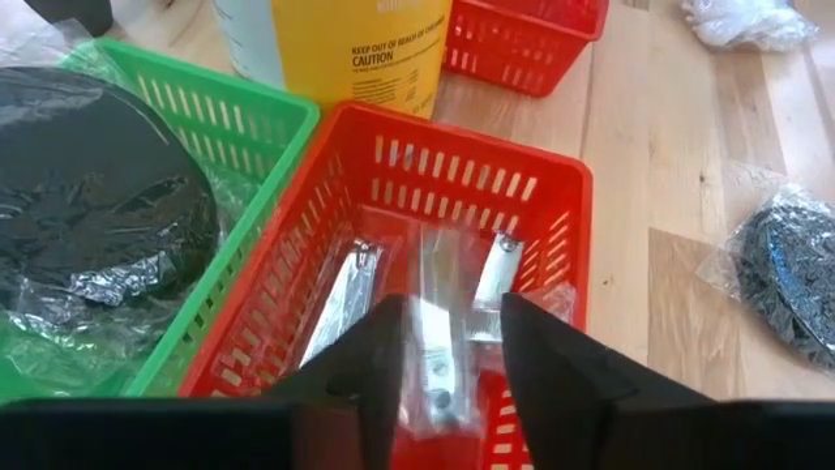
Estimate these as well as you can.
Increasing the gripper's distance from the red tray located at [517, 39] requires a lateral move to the left.
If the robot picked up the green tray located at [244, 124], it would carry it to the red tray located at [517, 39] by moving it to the right in the frame.
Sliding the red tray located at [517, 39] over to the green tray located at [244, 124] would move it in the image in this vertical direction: down.
